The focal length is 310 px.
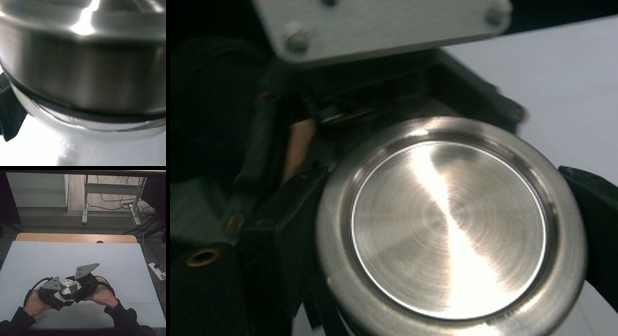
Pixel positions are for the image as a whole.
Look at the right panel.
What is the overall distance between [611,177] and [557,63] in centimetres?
18.3

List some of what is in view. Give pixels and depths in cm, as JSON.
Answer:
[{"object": "lid", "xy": [448, 227], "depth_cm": 7.6}]

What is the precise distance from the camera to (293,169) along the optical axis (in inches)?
4.90

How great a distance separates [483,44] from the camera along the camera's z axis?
0.421 metres

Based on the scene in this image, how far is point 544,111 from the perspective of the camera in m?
0.326

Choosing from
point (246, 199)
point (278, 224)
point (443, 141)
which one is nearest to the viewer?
point (278, 224)

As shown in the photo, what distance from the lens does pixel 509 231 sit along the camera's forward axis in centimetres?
7.4

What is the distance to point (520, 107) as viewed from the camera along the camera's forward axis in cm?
13.1

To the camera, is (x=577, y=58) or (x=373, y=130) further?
(x=577, y=58)

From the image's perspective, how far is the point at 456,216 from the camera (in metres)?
0.077

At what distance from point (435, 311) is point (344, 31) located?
67 mm

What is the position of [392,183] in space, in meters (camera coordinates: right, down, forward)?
(0.000, 0.004, 0.082)

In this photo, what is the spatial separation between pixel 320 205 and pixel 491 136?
51mm

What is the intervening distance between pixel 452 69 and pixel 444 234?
7.6cm

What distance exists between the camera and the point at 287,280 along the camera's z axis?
6.6 cm

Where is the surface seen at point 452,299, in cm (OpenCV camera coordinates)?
(1.3, 3.0, 6.8)

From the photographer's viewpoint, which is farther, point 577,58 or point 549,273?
point 577,58

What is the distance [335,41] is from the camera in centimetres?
7.1
